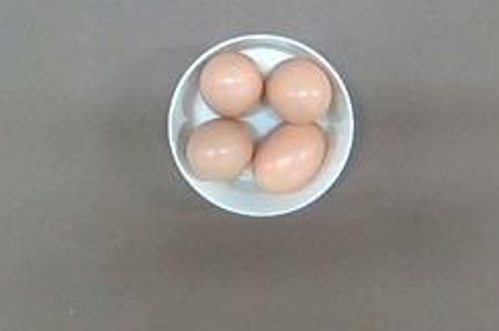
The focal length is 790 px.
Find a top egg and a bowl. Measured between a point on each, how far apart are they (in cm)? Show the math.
Top egg: at (232, 78), depth ≈ 50.3 cm
Bowl: at (240, 195), depth ≈ 53.0 cm
Gap in the image plane ≈ 7.8 cm
Depth gap = 53.0 - 50.3 = 2.7 cm
Total distance = √(gap in the image plane² + depth gap²) = √(7.8² + 2.7²) = 8.3 cm
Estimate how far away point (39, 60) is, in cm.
55.0
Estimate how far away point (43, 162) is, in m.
0.561
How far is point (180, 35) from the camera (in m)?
0.549
